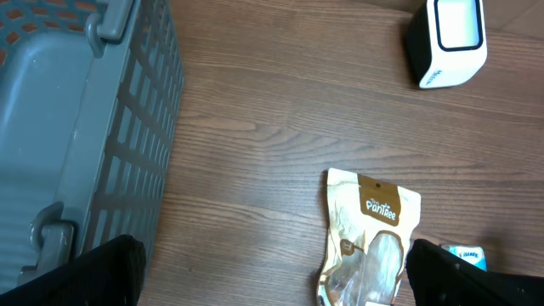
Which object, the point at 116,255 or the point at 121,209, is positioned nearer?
the point at 116,255

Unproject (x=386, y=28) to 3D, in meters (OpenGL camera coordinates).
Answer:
(0.194, 0.215, -0.471)

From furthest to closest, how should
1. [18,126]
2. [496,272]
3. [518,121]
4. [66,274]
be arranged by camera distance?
[518,121] → [496,272] → [18,126] → [66,274]

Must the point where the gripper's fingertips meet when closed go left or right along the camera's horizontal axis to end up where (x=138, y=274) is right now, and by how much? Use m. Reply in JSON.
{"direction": "left", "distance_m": 0.049}

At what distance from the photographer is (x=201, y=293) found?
36.6cm

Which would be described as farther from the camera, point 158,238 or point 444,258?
point 158,238

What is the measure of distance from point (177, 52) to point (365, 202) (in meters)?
0.307

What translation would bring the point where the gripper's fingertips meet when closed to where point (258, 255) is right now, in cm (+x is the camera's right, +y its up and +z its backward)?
(-2.0, -10.7, -28.7)

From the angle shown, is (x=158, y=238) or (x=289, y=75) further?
(x=289, y=75)

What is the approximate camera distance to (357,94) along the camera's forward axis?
0.443 metres

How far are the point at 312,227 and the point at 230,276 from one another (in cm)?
13.1

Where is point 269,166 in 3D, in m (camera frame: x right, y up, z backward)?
(-0.006, -0.018, -0.407)

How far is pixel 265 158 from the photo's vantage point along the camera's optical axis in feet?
1.340

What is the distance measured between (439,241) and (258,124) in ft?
1.064

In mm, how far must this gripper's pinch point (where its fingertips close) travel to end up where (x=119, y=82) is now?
134

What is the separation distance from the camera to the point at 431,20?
0.392 meters

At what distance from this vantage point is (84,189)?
0.142m

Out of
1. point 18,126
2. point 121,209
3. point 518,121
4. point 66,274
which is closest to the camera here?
point 66,274

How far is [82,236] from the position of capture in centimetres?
13.5

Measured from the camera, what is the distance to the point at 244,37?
44.2 centimetres

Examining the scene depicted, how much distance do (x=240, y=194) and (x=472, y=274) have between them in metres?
0.342

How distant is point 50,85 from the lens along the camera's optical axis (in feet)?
1.263

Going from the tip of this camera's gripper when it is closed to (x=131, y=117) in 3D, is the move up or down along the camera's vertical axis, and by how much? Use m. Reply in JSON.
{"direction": "up", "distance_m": 0.060}

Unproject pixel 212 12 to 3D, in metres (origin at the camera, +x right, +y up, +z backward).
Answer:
(-0.100, 0.229, -0.445)

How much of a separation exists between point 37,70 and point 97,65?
0.331 m

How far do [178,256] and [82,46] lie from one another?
1.092 ft

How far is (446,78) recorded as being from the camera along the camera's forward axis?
0.422 meters
